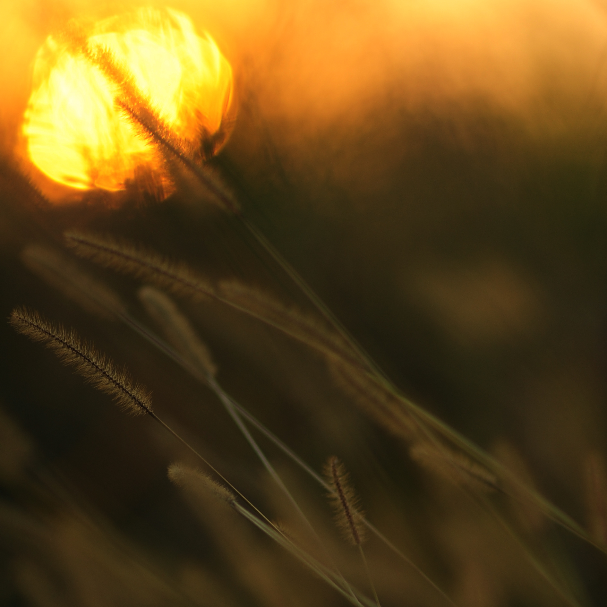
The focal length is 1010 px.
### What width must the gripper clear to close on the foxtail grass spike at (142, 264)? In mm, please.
12 millimeters

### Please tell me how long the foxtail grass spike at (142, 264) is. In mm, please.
60 millimeters

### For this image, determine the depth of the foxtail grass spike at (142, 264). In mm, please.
375 millimeters

